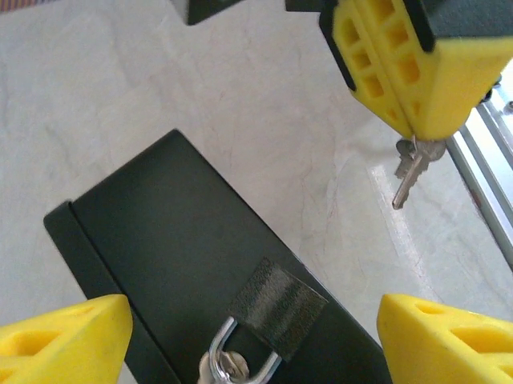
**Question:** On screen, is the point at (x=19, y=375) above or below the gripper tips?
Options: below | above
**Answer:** below

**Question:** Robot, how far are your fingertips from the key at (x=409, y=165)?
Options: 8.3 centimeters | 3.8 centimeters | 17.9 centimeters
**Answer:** 8.3 centimeters

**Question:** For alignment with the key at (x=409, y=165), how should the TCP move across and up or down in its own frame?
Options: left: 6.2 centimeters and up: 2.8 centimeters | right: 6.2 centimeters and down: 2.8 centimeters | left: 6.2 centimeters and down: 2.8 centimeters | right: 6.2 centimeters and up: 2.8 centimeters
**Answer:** right: 6.2 centimeters and up: 2.8 centimeters

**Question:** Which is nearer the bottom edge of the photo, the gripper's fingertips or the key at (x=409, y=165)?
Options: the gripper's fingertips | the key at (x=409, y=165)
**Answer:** the gripper's fingertips

